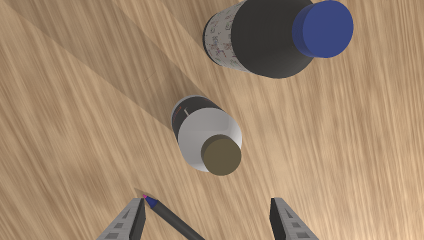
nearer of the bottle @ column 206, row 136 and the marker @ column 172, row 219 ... bottle
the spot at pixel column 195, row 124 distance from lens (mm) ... 271
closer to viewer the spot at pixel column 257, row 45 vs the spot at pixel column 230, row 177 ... spot at pixel column 257, row 45
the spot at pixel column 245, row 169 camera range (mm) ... 406
